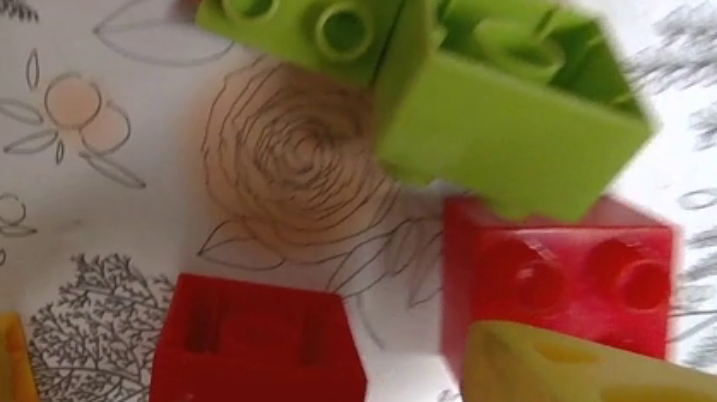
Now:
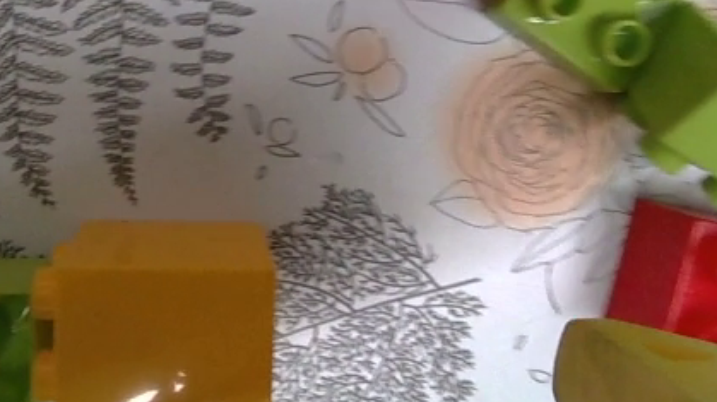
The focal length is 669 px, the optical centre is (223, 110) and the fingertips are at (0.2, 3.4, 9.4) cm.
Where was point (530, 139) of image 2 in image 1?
[296, 157]
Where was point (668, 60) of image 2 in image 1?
[400, 41]
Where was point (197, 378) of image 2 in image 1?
out of view
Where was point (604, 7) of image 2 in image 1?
out of view
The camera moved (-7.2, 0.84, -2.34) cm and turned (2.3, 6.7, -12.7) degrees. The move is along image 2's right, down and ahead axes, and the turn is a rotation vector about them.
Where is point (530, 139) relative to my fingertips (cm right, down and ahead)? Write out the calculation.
In image 1: (296, 157)
Lens distortion: small
Corrected for the turn = (296, 157) rotated by (-2.3, -6.7, 12.7) degrees = (203, 190)
Shift in x = 203 - 530 = -327 px
Pixels from centre = 203 - 223 = -20 px
Depth = (focal length * move right - pixels from centre * move ahead) / shift = (669 * (-7.2) - (-20) * (-2.34)) / (-327) = (-4816.8 - 46.8) / (-327) = -4863.6 / (-327) = 14.9 cm
Right of the camera = (x - centre x) * depth / focal length = (530 - 223) * 14.9 / 669 = 6.8 cm
Down from the camera = (y - centre y) * depth / focal length = (139 - 110) * 14.9 / 669 = 0.6 cm
Offset = (right, down, depth) - fingertips = (6.8, 0.6, 14.9) - (0.2, 3.4, 9.4) = (6.6, -2.8, 5.5) cm
Between the fingers? no
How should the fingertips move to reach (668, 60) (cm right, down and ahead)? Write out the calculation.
In image 1: (400, 41)
Lens distortion: small
Corrected for the turn = (400, 41) rotated by (-2.3, -6.7, 12.7) degrees = (326, 100)
Shift in x = 326 - 668 = -342 px
Pixels from centre = 326 - 223 = 103 px
Depth = (focal length * move right - pixels from centre * move ahead) / shift = (669 * (-7.2) - 103 * (-2.34)) / (-342) = (-4816.8 - (-241.02)) / (-342) = -4575.78 / (-342) = 13.4 cm
Right of the camera = (x - centre x) * depth / focal length = (668 - 223) * 13.4 / 669 = 8.9 cm
Down from the camera = (y - centre y) * depth / focal length = (60 - 110) * 13.4 / 669 = -1.0 cm
Offset = (right, down, depth) - fingertips = (8.9, -1.0, 13.4) - (0.2, 3.4, 9.4) = (8.7, -4.4, 4.0) cm
Between the fingers? no
